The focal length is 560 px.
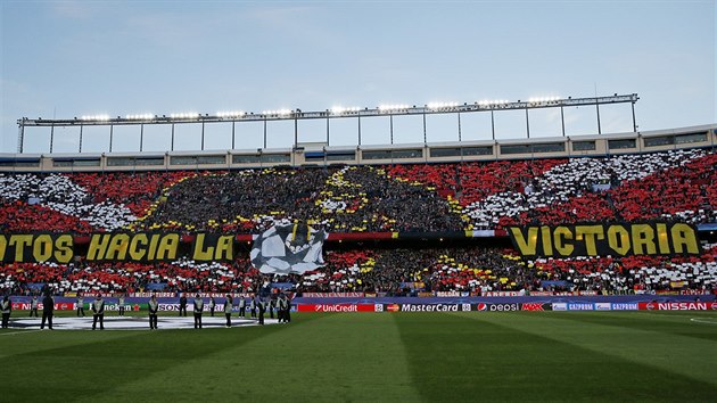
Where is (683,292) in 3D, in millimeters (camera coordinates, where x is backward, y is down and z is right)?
(-43281, 7022, 25219)

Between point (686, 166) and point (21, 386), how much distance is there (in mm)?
67673

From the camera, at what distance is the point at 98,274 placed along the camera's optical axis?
53.7 m

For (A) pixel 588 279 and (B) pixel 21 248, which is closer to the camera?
(A) pixel 588 279

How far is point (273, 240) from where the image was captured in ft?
180

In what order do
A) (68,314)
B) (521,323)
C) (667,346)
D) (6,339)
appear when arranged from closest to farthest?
1. (667,346)
2. (6,339)
3. (521,323)
4. (68,314)

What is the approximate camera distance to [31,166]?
74.1m

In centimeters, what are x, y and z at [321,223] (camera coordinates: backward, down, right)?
(-5778, 230, -383)

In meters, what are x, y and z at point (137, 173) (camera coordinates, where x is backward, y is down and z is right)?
(-73.69, -3.68, -29.25)

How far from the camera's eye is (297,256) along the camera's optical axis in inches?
2106

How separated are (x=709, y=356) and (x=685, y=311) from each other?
28248mm

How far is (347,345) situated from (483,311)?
26.2 meters

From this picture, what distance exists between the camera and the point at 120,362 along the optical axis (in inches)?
537

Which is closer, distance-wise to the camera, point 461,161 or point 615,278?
point 615,278

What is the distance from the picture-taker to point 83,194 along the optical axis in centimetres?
6825

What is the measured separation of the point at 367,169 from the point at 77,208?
34588mm

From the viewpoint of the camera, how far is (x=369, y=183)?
66.5 m

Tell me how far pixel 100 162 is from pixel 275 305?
49271 millimetres

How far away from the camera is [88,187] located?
69750 millimetres

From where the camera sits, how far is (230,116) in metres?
74.9

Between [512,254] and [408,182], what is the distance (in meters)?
17.6

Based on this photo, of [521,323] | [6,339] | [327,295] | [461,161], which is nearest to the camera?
[6,339]

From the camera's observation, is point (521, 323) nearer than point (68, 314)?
Yes
